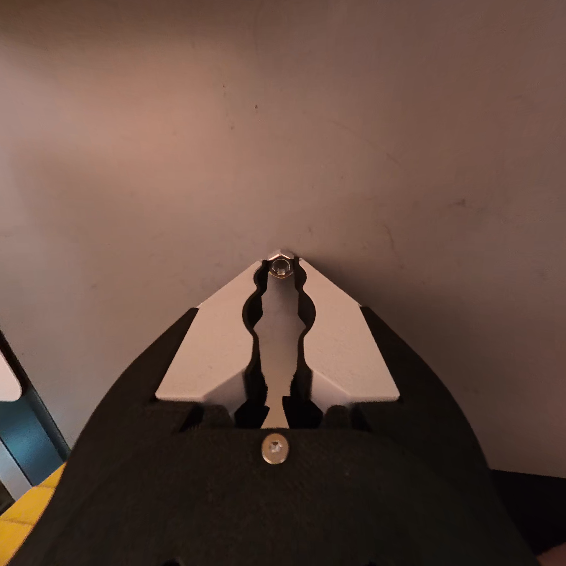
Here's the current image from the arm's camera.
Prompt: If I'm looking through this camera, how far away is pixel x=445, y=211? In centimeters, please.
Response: 13.0 centimeters

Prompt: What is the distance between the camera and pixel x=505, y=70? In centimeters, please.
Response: 10.7 centimeters

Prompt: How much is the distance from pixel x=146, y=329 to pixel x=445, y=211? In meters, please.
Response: 0.228 meters

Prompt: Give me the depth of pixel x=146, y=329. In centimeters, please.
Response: 19.9 centimeters

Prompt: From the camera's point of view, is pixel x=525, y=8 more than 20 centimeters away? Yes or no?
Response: no

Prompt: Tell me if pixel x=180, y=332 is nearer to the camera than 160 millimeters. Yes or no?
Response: yes

